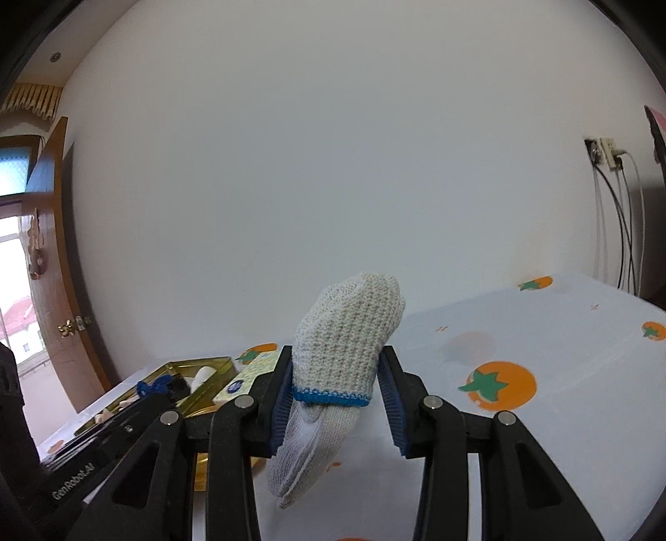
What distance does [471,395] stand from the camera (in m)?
0.220

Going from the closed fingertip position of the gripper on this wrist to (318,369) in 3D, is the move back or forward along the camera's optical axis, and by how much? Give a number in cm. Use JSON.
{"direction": "back", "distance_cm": 3.9}

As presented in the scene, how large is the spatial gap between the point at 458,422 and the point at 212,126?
0.651 metres

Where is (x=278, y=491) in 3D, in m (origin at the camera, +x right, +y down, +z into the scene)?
(-0.023, 0.082, 0.076)

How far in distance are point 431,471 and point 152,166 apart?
2.584 feet

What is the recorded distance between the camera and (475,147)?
0.388 metres

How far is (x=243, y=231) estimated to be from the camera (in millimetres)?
508

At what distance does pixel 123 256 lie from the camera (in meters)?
0.597

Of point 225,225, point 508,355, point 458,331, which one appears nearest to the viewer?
point 508,355

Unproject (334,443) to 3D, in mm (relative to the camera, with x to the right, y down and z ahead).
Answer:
(0, 63, 89)

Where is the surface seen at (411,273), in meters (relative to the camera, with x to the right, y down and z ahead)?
(0.145, -0.026, 0.475)

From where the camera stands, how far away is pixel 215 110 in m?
0.443

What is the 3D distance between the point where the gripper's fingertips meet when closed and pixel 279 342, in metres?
0.442

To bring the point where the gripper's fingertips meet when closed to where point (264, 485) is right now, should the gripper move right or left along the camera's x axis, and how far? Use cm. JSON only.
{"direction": "left", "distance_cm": 6.6}

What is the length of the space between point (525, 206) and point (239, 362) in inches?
26.71

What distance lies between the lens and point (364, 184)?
0.446m

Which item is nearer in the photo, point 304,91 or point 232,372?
point 232,372

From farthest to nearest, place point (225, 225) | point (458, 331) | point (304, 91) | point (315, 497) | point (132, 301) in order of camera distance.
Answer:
point (132, 301)
point (225, 225)
point (304, 91)
point (458, 331)
point (315, 497)

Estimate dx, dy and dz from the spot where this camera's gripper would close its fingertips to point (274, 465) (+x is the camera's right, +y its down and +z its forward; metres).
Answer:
(-0.026, 0.038, -0.043)

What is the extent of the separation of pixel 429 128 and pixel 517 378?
0.439m

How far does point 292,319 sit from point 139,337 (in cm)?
59.1

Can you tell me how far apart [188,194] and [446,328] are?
0.614 metres

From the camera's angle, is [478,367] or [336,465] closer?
[336,465]

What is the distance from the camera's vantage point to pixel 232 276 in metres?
0.540

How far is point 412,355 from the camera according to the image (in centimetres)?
34.4

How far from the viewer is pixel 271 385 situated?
8.6cm

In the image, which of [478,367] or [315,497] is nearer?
[315,497]
